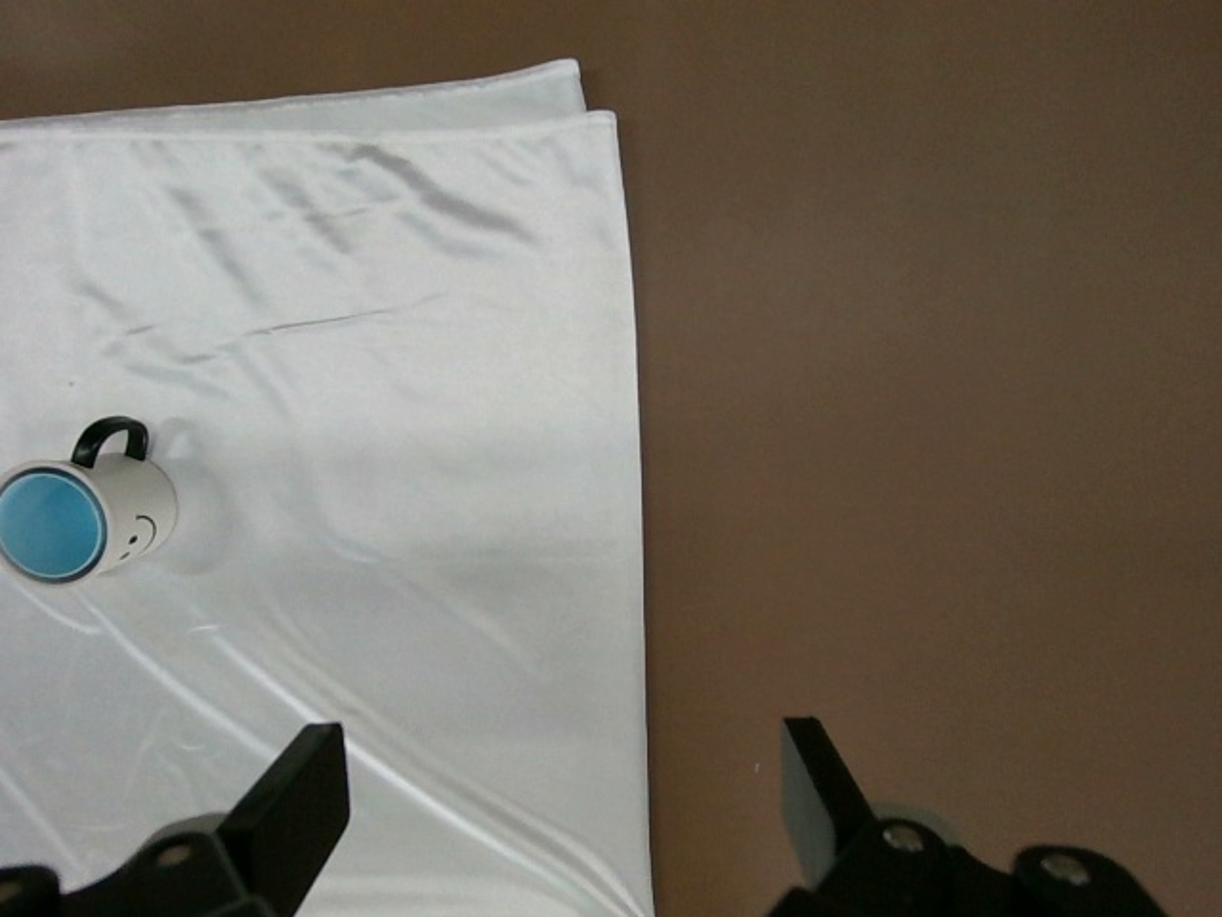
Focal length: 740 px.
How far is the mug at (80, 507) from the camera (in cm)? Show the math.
Physical size ≈ 8.4 cm
Opposite edges: (58, 462), (111, 568)
Size in the image = √((111 − 58)² + (568 − 462)²) = 119 px
Distance from the camera = focal length × physical size / size in the image = 740 × 8.4 / 119 = 52.2 cm
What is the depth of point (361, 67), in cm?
55.3
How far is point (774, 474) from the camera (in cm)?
58.6
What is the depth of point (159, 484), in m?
0.594
